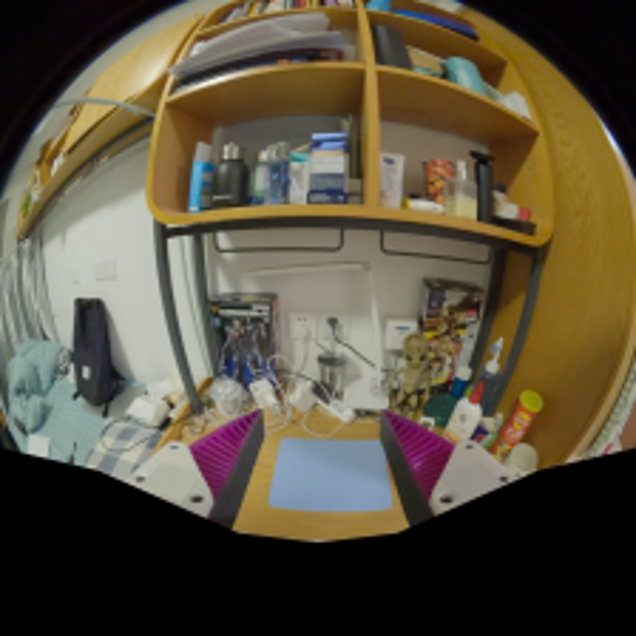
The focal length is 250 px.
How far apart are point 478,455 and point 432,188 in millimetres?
540

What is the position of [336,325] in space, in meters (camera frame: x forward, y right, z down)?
(0.727, 0.052, 0.023)

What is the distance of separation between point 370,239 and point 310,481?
62.3 centimetres

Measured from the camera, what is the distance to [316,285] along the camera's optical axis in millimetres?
703

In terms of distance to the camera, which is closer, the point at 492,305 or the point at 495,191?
the point at 495,191

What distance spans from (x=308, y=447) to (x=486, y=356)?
2.049 ft

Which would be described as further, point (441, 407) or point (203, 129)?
point (441, 407)

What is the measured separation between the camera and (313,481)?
1.550 ft

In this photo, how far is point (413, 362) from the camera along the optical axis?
2.072ft

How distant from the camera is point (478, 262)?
0.510 meters

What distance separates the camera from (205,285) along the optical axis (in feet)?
2.311

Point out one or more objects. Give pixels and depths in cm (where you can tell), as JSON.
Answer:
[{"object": "light blue mouse mat", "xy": [327, 472], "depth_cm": 49.4}, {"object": "dark bag", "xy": [97, 353]}, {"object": "wooden desk", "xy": [279, 515], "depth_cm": 38.5}]

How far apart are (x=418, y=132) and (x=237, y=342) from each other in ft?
2.656

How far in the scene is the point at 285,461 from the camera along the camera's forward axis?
527mm

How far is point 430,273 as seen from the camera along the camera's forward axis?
66.0 centimetres

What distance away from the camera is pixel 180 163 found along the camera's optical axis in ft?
1.388

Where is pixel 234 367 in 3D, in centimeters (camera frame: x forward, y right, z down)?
(74.4, -26.6, 15.9)

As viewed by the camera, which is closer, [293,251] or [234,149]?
[234,149]
